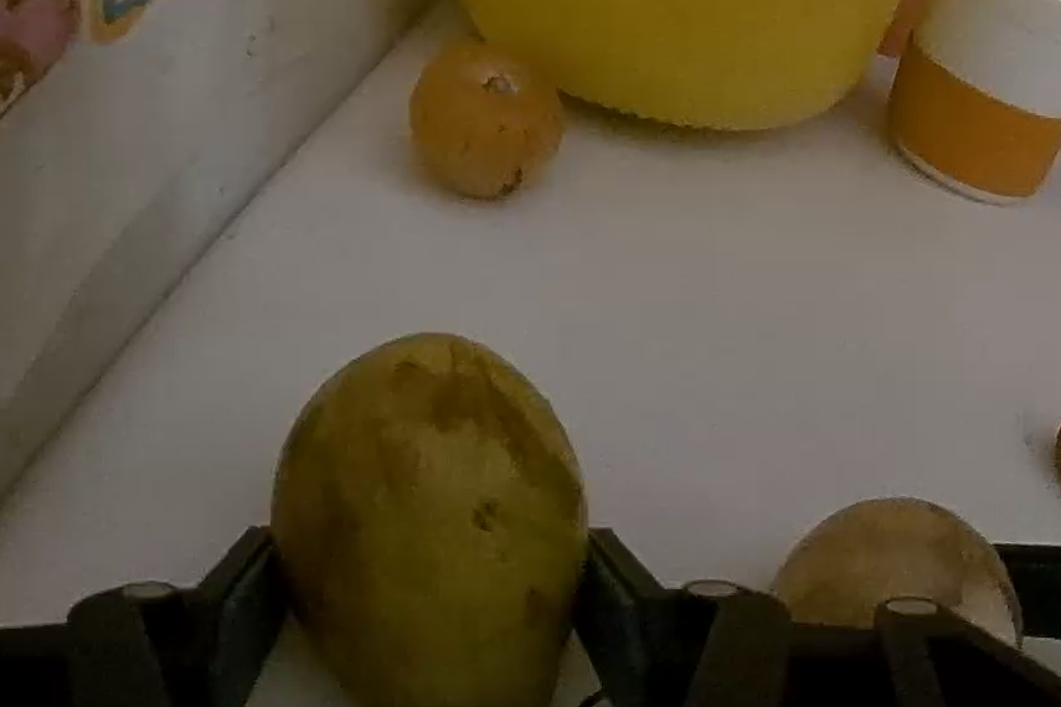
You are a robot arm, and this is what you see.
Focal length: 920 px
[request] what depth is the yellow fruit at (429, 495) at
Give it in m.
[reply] 0.13 meters.
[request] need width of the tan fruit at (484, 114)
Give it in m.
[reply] 0.04 meters.
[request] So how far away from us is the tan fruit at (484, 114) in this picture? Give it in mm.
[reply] 260 millimeters.
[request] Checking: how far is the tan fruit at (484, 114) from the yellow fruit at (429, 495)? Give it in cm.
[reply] 16 centimeters.
